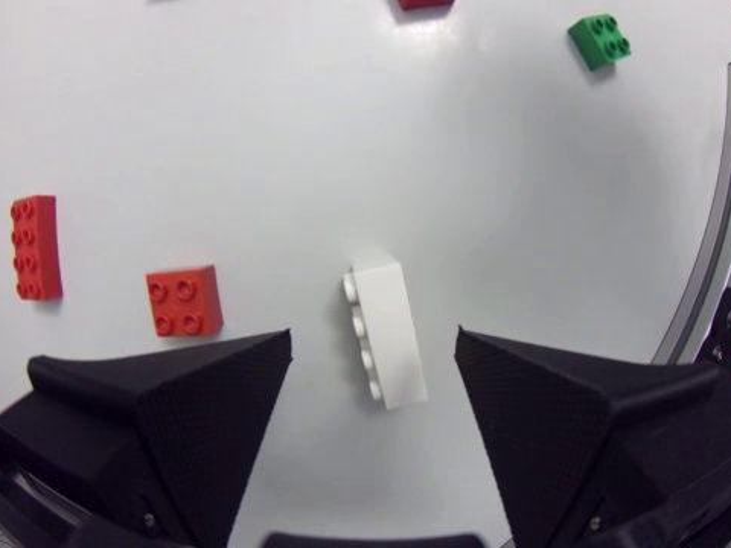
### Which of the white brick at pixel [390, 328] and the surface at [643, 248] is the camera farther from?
The surface at [643, 248] is the farther one.

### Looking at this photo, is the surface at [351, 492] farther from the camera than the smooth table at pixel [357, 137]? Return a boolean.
True

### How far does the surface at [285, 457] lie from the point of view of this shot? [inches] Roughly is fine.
It's roughly 7 in from the lens.

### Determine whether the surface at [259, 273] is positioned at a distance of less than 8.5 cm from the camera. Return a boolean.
False

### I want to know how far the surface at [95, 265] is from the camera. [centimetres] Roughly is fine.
The depth is 16 cm.

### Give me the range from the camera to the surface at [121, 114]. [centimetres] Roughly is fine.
About 14 cm.

